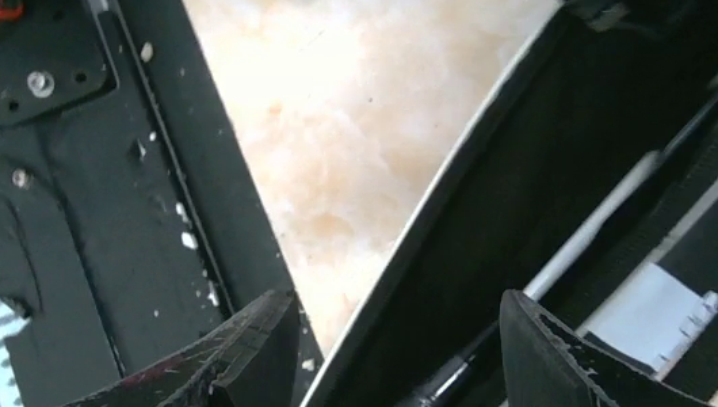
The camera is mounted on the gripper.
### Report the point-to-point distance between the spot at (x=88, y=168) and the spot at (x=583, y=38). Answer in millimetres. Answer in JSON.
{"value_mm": 268}

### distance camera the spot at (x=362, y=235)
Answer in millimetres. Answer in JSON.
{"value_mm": 323}

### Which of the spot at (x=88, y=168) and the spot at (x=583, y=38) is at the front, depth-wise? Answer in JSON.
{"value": "spot at (x=583, y=38)"}

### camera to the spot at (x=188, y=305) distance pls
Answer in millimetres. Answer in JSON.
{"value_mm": 324}

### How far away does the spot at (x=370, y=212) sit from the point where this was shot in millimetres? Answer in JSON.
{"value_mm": 325}

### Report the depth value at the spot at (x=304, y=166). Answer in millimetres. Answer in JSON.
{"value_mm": 332}

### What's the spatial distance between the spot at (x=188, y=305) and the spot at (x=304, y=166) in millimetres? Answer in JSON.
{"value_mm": 98}

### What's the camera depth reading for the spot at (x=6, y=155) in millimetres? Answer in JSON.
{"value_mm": 342}

